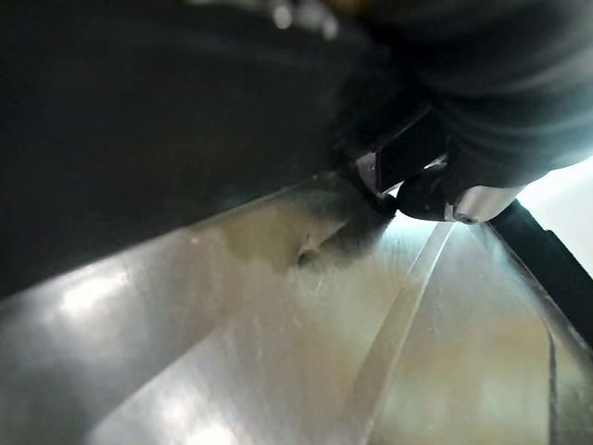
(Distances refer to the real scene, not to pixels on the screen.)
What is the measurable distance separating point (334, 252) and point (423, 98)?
1.77 inches

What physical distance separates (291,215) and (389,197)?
5.3cm

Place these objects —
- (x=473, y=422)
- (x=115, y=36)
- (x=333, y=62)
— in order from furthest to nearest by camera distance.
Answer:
(x=473, y=422) → (x=333, y=62) → (x=115, y=36)

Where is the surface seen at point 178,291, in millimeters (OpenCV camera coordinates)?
(-22, 10, 48)

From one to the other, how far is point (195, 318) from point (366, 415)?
0.039 metres

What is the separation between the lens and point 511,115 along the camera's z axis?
0.045m

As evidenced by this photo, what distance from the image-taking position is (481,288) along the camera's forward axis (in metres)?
0.114

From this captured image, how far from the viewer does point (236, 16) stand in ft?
0.095

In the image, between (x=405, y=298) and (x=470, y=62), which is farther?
(x=405, y=298)

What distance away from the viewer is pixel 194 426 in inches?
1.62

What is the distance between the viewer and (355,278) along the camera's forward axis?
0.260 ft

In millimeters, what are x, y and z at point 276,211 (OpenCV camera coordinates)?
(-7, -5, 72)

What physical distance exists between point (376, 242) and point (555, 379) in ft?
0.318

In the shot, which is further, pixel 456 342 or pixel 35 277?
pixel 456 342

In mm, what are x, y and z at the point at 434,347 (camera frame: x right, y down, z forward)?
(35, 31, 77)

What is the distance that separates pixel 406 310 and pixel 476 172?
42 mm

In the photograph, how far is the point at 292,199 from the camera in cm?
7.8

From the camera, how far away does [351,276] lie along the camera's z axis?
0.258 ft

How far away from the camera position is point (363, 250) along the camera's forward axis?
0.087 metres

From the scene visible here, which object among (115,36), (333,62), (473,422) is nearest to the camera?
(115,36)

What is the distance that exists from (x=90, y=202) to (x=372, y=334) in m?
0.062

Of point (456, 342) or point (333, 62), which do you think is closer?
point (333, 62)

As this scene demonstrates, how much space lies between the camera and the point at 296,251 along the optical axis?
0.228 ft
